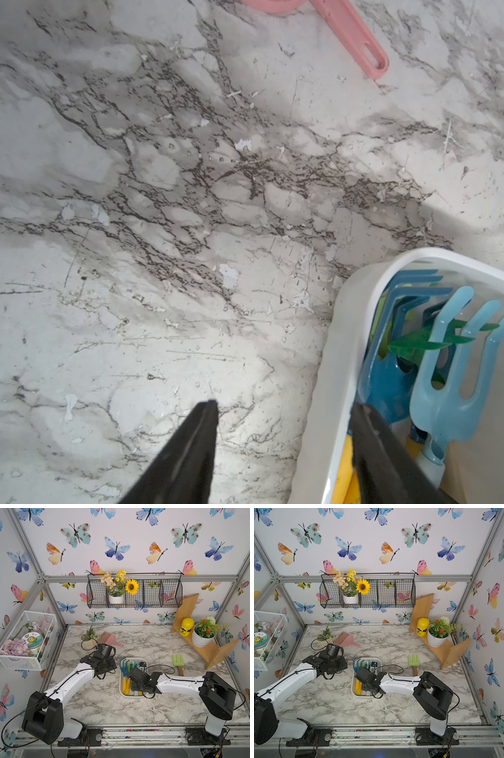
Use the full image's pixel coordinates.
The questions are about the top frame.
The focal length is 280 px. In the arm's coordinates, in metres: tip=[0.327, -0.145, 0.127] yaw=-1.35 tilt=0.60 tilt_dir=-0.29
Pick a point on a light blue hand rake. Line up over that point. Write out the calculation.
Light blue hand rake: at (447, 392)
Spot straight below the gripper: (232, 338)
Gap right in the picture ≈ 0.132 m
Gap up in the picture ≈ -0.032 m
Picture right, in the arm's axes = (cos(yaw), sin(yaw)) = (cos(-1.35), sin(-1.35)) = (0.219, -0.976)
Picture up, in the arm's axes = (-sin(yaw), cos(yaw)) = (0.976, 0.219)
Move = gap right * picture right + gap up * picture up = 0.132 * (0.219, -0.976) + (-0.032) * (0.976, 0.219) = (-0.002, -0.136) m
Target = tip + move = (0.327, -0.145) + (-0.002, -0.136) = (0.325, -0.281) m
Length of the move = sqrt((-0.002)^2 + (-0.136)^2) = 0.136 m
Lined up already (within 0.02 m)? 0.136 >= 0.02, so no
